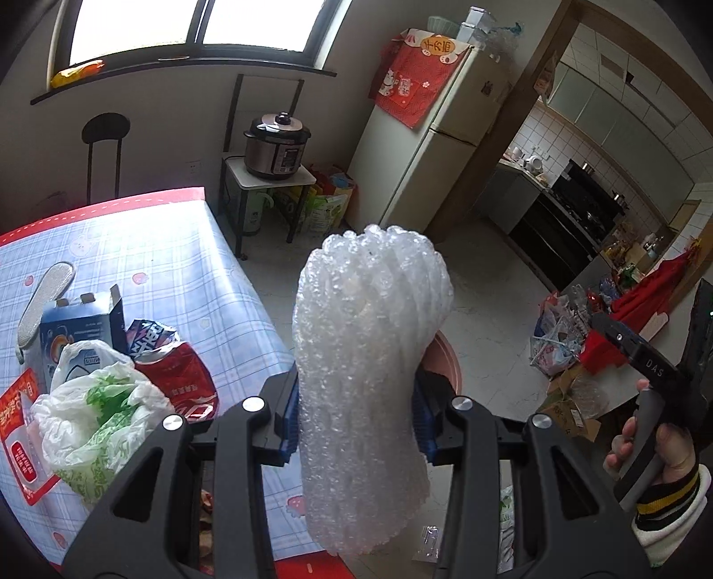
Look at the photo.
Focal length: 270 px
In the comparison between the white foam wrap at (370, 370) and the tabletop at (187, 276), the closer to the camera is the white foam wrap.
In the real scene, the white foam wrap at (370, 370) and the crushed red can at (187, 383) are separated by 23.9 cm, point to point.
Ranking point (542, 230) and the crushed red can at (187, 383) by depth, the farther comes out as point (542, 230).
